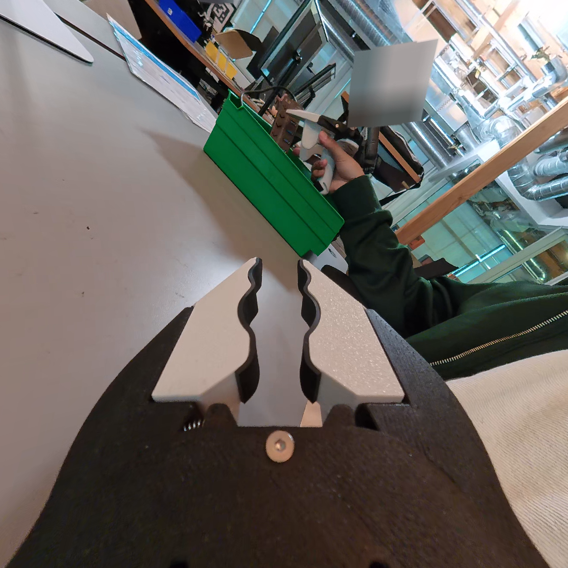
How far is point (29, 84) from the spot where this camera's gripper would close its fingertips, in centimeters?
28.1

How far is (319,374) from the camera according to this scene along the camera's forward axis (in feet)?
0.229

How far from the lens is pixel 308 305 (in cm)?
10.3

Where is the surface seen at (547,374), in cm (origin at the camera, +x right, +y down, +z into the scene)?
(24.4, 8.4, 22.1)

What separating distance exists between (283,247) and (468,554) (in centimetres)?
39.6

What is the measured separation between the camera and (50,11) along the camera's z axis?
1.067ft

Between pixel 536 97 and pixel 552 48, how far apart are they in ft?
1.248

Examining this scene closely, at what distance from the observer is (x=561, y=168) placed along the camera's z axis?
2.641 meters

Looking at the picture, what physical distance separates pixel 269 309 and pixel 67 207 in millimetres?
183

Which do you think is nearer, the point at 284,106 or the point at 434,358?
the point at 434,358

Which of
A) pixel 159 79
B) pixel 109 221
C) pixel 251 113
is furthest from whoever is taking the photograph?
pixel 159 79

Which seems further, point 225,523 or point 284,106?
point 284,106

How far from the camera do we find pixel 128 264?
0.167m

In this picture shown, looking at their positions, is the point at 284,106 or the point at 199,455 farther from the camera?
the point at 284,106

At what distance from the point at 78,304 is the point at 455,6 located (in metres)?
5.691

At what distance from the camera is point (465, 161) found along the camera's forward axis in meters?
3.829

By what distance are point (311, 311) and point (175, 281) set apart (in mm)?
131

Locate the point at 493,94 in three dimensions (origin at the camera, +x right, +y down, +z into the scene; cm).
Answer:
(301.9, -273.4, 343.2)

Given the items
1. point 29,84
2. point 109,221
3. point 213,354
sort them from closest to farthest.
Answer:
point 213,354 → point 109,221 → point 29,84

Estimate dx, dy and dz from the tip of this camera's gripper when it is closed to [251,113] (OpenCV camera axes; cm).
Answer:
(-6.3, -31.8, 31.2)

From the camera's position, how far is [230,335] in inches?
3.22

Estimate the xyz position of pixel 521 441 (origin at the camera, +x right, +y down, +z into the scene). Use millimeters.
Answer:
(188, 125, 189)

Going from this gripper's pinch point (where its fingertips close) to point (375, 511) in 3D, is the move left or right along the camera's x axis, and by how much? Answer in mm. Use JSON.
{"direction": "right", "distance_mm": 16}

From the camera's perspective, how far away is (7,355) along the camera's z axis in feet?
0.321

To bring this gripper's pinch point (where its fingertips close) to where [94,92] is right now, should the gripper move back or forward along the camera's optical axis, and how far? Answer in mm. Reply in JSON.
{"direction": "forward", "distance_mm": 127}

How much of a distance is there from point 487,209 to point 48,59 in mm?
6521

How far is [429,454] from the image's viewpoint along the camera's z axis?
0.172 feet
